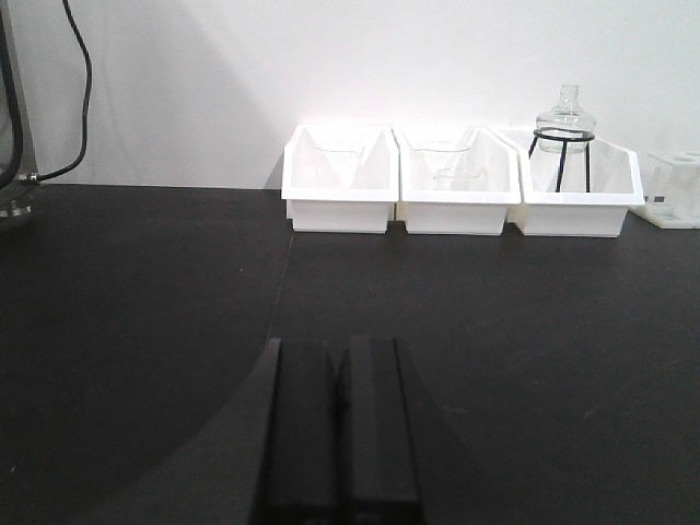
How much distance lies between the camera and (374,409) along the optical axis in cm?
9.0

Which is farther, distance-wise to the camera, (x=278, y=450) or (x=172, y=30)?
(x=172, y=30)

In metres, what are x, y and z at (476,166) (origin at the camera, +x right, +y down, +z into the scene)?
(0.212, -0.109, 0.830)

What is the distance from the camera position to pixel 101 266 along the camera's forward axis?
630 mm

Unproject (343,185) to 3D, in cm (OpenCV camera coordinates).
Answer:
(1.1, -8.7, 88.6)

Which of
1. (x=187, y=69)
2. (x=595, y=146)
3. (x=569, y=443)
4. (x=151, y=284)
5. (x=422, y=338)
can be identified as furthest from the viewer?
(x=187, y=69)

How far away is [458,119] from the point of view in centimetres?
90.1

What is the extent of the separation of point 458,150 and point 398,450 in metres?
0.80

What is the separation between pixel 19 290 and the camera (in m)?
0.57

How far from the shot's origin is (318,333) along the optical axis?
502 mm

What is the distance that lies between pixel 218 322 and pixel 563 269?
1.326 ft

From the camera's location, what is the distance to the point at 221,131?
909mm

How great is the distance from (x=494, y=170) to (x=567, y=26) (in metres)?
0.27

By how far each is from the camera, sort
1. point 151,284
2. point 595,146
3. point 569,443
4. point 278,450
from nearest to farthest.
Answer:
1. point 278,450
2. point 569,443
3. point 151,284
4. point 595,146

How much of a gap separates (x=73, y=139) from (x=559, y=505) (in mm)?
879

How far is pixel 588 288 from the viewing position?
23.65 inches

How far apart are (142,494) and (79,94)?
37.06 inches

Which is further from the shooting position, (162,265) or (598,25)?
(598,25)

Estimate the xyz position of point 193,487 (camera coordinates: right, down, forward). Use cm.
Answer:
(-1.8, 3.2, 7.0)

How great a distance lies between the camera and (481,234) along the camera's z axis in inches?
29.30

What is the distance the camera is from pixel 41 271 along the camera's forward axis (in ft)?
2.00

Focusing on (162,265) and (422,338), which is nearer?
(422,338)

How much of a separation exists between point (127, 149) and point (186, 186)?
0.369ft
